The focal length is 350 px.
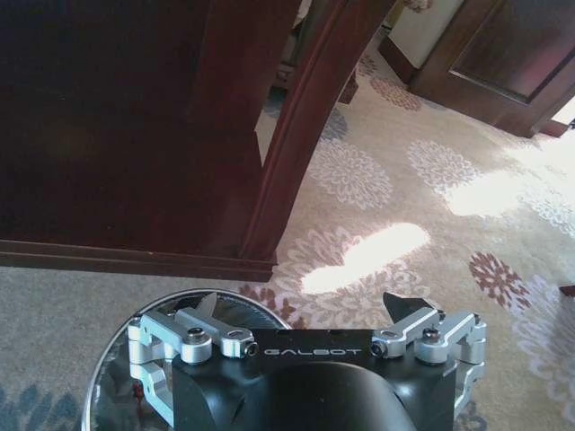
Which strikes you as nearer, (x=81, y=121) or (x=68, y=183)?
(x=68, y=183)

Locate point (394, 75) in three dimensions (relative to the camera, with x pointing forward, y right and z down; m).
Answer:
(1.958, 0.616, -0.793)

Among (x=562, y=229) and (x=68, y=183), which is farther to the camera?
(x=562, y=229)

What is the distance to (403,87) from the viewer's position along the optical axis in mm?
1877

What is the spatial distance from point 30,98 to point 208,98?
387mm

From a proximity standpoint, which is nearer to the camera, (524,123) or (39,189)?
(39,189)

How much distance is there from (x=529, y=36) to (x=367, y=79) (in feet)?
2.543

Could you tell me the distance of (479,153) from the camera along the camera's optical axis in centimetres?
165.9

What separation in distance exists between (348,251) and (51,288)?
660mm

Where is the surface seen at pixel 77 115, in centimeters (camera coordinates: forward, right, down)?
(79.3, -47.1, -23.3)

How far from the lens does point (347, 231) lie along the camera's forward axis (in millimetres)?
977

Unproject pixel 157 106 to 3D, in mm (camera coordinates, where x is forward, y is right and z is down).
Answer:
(862, -313, -274)

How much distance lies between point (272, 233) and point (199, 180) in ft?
0.782

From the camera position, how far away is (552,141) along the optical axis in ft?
7.406

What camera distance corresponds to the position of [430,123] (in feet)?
5.490

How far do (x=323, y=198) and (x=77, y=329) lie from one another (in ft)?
2.254

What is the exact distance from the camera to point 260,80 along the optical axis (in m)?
0.865

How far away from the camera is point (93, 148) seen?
758 mm

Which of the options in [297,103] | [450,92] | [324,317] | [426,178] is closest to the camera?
[297,103]

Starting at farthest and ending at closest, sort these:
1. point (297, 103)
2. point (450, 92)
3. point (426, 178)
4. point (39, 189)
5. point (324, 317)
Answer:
point (450, 92)
point (426, 178)
point (324, 317)
point (39, 189)
point (297, 103)

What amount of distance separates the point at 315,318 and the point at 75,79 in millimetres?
750

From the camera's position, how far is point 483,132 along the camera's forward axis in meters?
1.874

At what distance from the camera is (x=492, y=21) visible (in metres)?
1.605
